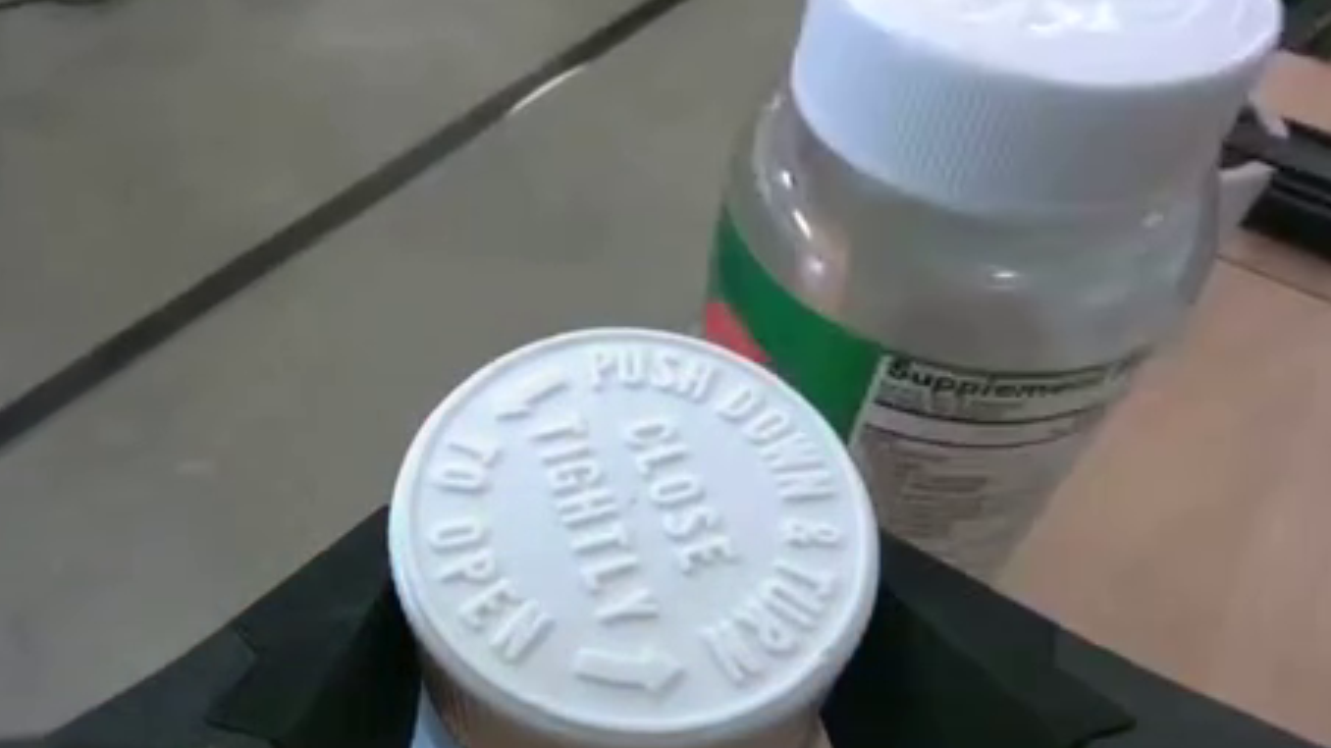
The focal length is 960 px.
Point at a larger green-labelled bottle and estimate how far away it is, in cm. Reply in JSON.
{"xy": [996, 231], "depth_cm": 10.6}
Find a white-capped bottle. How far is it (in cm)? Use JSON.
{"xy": [634, 566], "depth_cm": 7.4}
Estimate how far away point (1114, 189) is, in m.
0.099
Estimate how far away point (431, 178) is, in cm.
182.4
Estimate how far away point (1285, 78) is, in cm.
51.6
